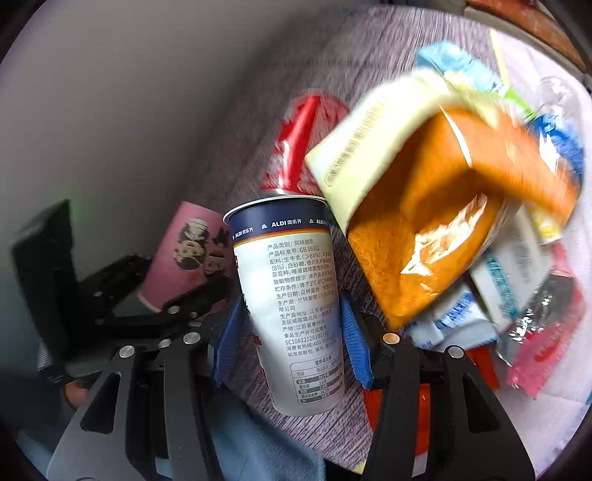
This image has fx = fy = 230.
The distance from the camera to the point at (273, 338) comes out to 9.7 centimeters.
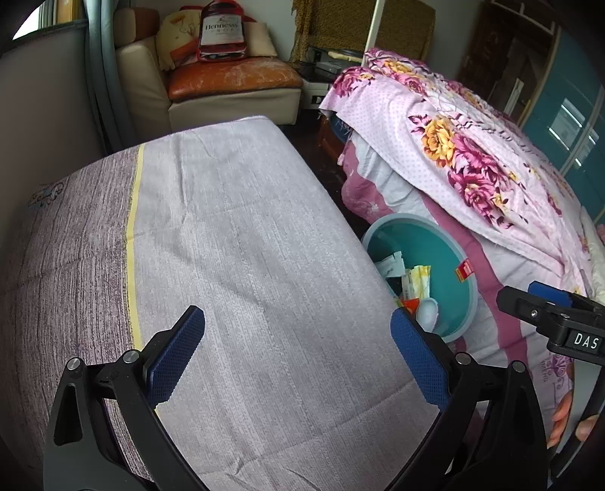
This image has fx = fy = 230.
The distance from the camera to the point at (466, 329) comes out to 27.1 centimeters.
